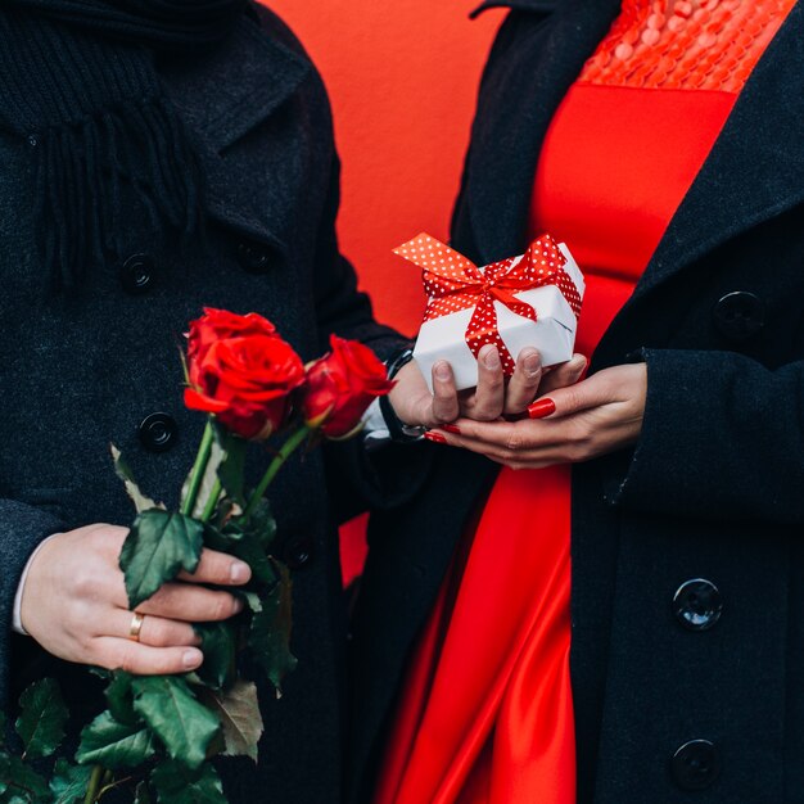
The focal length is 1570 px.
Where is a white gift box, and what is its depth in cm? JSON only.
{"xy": [510, 330], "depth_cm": 102.5}
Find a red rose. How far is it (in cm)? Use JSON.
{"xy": [242, 373], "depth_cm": 80.3}
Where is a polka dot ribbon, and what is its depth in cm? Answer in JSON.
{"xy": [487, 285], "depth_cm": 105.1}
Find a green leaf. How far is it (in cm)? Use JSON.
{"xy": [274, 631], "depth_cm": 91.0}
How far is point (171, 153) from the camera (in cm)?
104.6
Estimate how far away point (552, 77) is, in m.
1.214
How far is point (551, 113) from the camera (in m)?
1.211
